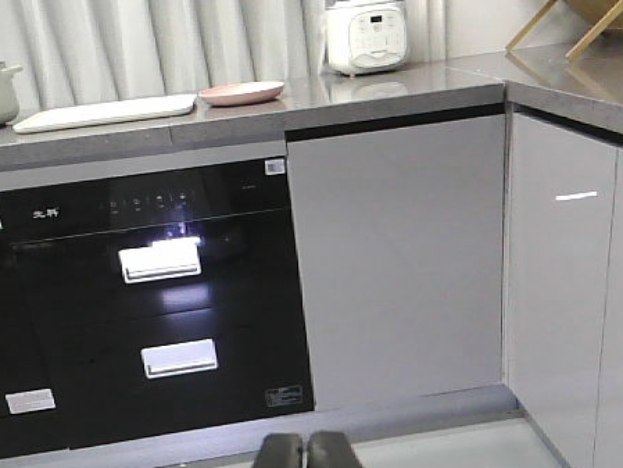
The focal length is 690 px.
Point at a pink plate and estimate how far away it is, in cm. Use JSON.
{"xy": [258, 90], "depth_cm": 148.7}
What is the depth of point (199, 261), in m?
1.496
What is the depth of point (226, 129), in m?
1.375
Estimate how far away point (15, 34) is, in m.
1.855
